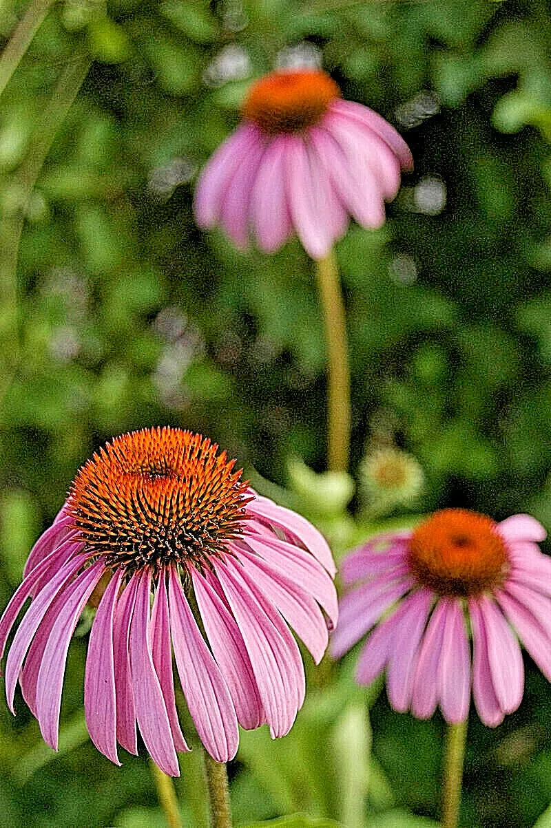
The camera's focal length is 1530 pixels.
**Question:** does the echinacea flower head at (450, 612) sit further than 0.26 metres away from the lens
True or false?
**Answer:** true

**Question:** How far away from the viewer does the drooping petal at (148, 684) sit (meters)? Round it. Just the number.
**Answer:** 0.32

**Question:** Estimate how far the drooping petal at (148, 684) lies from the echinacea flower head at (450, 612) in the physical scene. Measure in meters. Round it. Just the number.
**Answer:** 0.12

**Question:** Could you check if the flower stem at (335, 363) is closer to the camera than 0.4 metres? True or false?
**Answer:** false

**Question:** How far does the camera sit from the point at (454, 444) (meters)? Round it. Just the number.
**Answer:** 0.65

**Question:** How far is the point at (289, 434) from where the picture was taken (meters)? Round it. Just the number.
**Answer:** 0.71

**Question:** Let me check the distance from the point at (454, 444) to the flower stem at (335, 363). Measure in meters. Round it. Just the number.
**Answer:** 0.07

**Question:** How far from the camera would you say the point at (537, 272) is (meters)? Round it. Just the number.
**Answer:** 0.63

